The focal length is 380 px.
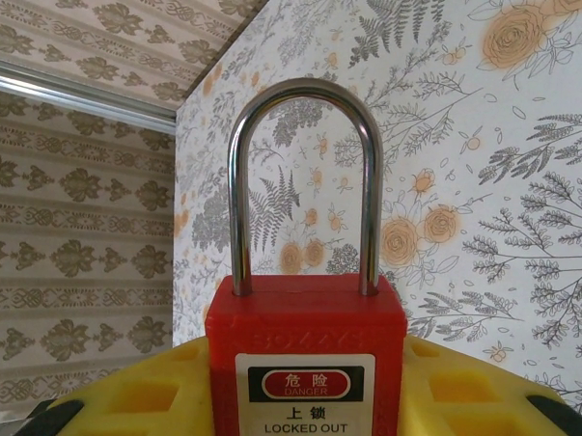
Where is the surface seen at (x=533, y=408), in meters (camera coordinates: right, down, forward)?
(0.039, 0.031, 0.060)

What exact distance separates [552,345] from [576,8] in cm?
20.9

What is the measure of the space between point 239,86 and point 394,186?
35.2 cm

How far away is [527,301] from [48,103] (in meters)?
0.832

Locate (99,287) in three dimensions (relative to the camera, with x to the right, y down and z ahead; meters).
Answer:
(-0.352, 0.129, 0.700)

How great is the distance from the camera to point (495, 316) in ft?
0.810

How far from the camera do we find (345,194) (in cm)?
37.3

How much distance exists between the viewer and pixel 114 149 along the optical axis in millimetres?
780

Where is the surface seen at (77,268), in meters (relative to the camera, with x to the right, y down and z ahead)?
(-0.386, 0.091, 0.686)

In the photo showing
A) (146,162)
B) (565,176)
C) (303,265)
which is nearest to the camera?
(565,176)

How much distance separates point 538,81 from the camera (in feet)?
0.793

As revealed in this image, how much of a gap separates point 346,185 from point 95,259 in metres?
0.548

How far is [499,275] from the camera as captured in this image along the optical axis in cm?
24.8

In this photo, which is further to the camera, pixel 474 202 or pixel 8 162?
pixel 8 162

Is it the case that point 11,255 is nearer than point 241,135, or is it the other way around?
point 241,135

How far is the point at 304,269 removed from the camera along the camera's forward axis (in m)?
0.409

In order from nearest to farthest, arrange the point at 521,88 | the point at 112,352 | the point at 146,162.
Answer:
the point at 521,88, the point at 112,352, the point at 146,162

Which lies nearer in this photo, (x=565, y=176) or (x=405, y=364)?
(x=405, y=364)

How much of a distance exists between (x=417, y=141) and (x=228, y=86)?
39.8cm

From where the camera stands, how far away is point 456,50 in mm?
292

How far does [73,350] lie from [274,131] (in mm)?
515

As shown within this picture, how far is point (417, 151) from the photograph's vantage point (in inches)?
12.23

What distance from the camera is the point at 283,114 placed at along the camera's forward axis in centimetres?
47.7
